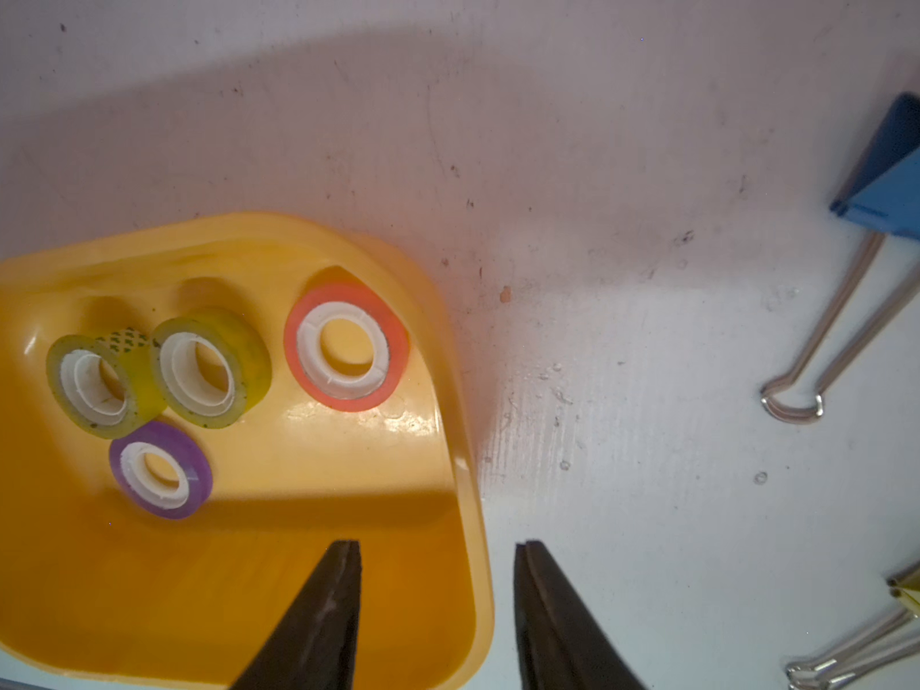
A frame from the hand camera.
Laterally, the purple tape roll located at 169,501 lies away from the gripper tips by 15.1 cm left.
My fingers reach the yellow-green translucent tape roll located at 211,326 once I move 9.9 cm left, 2.3 cm up and 8.2 cm forward.
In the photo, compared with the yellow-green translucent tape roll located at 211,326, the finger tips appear lower.
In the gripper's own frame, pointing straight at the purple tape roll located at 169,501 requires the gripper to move down.
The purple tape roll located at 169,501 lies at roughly 20.8 cm from the camera.
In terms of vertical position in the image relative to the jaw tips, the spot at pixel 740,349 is further up.
